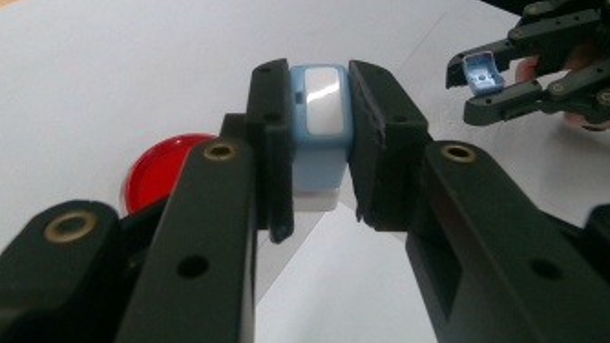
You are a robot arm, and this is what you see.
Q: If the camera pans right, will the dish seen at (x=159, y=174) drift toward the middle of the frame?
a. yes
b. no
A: b
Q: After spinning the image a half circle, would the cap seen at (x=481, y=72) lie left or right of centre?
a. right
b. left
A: b
